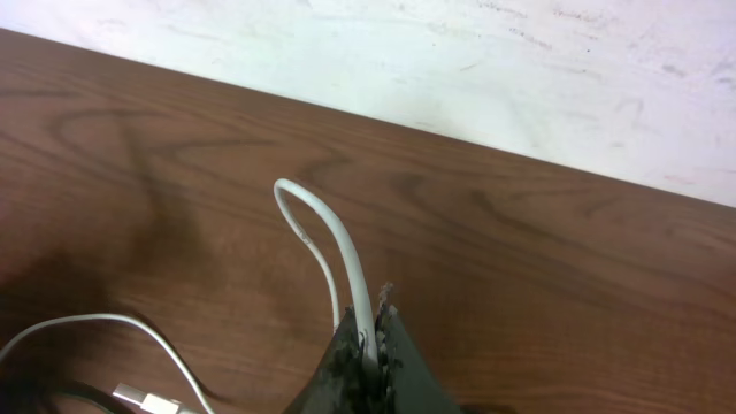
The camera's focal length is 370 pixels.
> Quick check: how far is the surface at column 682, row 150 from the surface at column 680, row 223? I need it in m. Reply in plain English.
The actual distance between the surface at column 682, row 150 and the surface at column 680, row 223 is close to 0.078 metres.
> Quick check: how far is the surface at column 90, row 191 from the surface at column 366, row 173? I need it in m. Reply in plain English.
The actual distance between the surface at column 90, row 191 and the surface at column 366, row 173 is close to 0.242 metres.
> Quick check: how far is the surface at column 705, row 144 from the surface at column 676, row 201? I need it in m. Reply in plain English.
The actual distance between the surface at column 705, row 144 and the surface at column 676, row 201 is close to 0.074 metres.
> Please report the distance between the lens and the surface at column 682, row 150. I need it in m. Reply in plain English.
In camera coordinates, the surface at column 682, row 150 has a depth of 0.366 metres.
> The surface at column 90, row 191 or the surface at column 676, row 201, which one's closer? Reply in plain English.
Between the surface at column 676, row 201 and the surface at column 90, row 191, the lens is nearest to the surface at column 90, row 191.
> how far away is the surface at column 363, row 153 from the camera in this shot
I need it in m. Reply in plain English.
In camera coordinates, the surface at column 363, row 153 has a depth of 0.379 metres.
